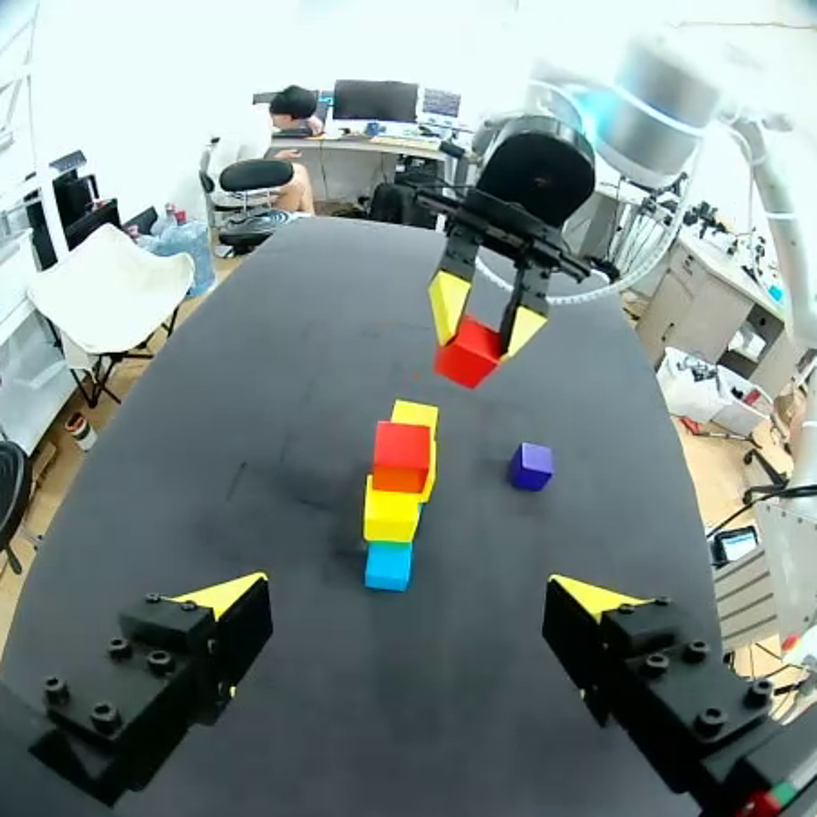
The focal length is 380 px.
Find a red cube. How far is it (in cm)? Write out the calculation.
Position in the image: (402, 443)
Edges: (399, 490), (404, 425)
Size in pixels = √((404 − 399)² + (490 − 425)²) = 65 px
True size ≈ 3.7 cm
Depth = focal length × true size ÷ size in pixels = 380 × 3.7 ÷ 65 = 21.6 cm
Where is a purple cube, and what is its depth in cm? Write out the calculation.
Position in the image: (530, 469)
Edges: (531, 443), (531, 488)
Size in pixels = 488 − 443 = 45 px
True size ≈ 4.2 cm
Depth = focal length × true size ÷ size in pixels = 380 × 4.2 ÷ 45 = 35.5 cm
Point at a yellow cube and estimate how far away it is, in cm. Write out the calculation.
Position in the image: (391, 510)
Edges: (366, 508), (418, 512)
Size in pixels = √((418 − 366)² + (512 − 508)²) = 52 px
True size ≈ 3.0 cm
Depth = focal length × true size ÷ size in pixels = 380 × 3.0 ÷ 52 = 21.9 cm
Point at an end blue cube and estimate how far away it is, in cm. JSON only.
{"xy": [391, 559], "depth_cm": 25.7}
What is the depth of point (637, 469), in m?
0.376
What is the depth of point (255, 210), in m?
1.358
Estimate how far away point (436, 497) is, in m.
0.329
